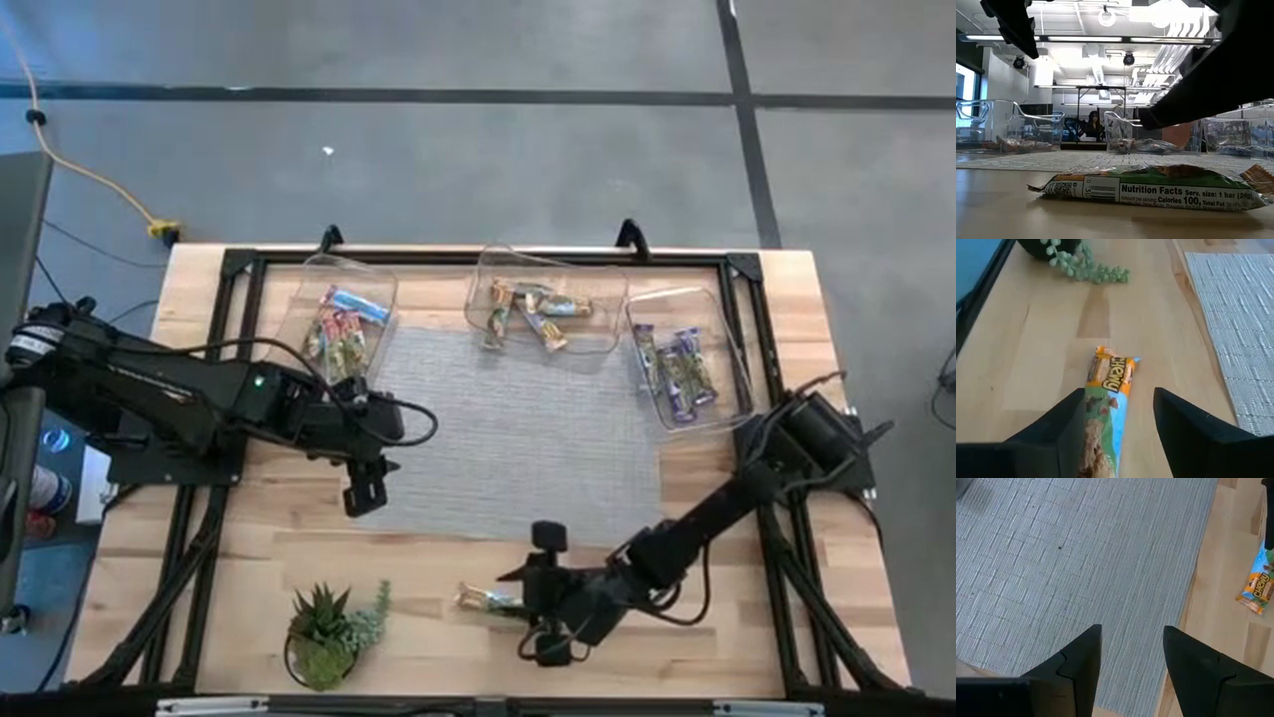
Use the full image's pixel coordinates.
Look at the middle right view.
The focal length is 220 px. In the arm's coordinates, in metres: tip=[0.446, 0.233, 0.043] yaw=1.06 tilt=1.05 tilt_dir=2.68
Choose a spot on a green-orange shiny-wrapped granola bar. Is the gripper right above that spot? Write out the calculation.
Green-orange shiny-wrapped granola bar: at (1106, 413)
Going straight down, the gripper lands at: (1121, 423)
Error right in the image ≈ -0.009 m
Error up in the image ≈ 0.005 m
Image right, in the arm's axes = (cos(yaw), sin(yaw)) = (cos(1.06), sin(1.06)) = (0.489, 0.872)
Image up, in the arm's axes = (-sin(yaw), cos(yaw)) = (-0.872, 0.489)
Move = error right · image right + error up · image up = -0.009 · (0.489, 0.872) + 0.005 · (-0.872, 0.489) = (-0.009, -0.005) m
Goal = tip + move = (0.446, 0.233) + (-0.009, -0.005) = (0.437, 0.228) m
Distance to move = √((-0.009)² + (-0.005)²) = 0.010 m
Lined up (within 0.02 m)? 0.010 < 0.02, so yes
